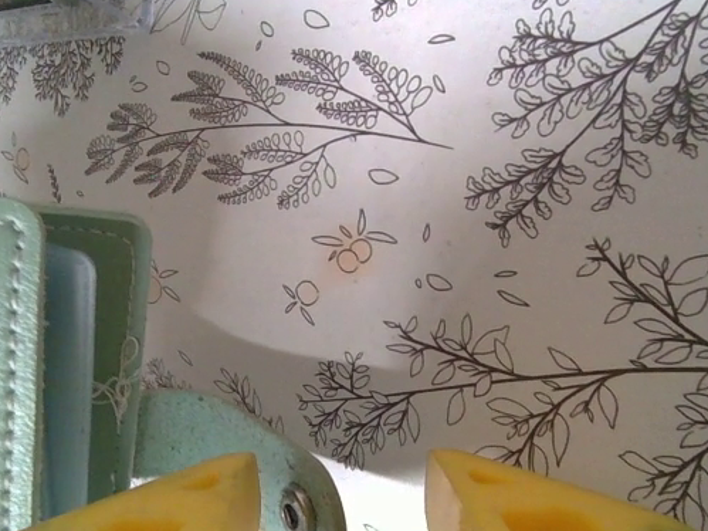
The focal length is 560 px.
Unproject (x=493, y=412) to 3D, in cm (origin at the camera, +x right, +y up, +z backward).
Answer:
(2.5, -2.7, -10.2)

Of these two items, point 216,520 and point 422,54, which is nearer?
point 216,520

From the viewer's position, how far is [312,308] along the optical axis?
0.397 ft

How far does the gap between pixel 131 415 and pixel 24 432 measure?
0.03 metres

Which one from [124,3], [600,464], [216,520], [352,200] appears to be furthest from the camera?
[124,3]

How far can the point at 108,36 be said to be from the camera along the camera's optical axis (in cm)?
15.0

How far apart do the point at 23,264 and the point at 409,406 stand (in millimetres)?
73

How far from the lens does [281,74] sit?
12.1 centimetres

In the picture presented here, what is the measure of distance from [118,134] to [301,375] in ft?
0.28

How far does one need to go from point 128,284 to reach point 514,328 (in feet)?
0.22

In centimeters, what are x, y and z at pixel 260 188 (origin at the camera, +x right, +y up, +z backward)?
(-2.1, 1.8, -12.6)

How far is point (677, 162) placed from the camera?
8.4 centimetres

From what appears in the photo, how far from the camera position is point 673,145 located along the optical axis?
84 millimetres

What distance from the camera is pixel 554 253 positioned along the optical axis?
0.310 ft

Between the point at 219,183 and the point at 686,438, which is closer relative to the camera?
the point at 686,438

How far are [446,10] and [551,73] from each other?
0.076 feet

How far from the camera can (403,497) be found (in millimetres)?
112

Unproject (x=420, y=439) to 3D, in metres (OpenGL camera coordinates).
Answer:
(0.013, -0.034, -0.109)

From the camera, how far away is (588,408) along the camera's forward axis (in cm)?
9.3

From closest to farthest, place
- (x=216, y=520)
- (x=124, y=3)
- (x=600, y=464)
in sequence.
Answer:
1. (x=216, y=520)
2. (x=600, y=464)
3. (x=124, y=3)

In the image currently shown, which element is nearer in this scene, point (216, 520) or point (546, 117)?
point (216, 520)

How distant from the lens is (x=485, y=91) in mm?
98

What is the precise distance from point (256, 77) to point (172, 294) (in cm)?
5.9
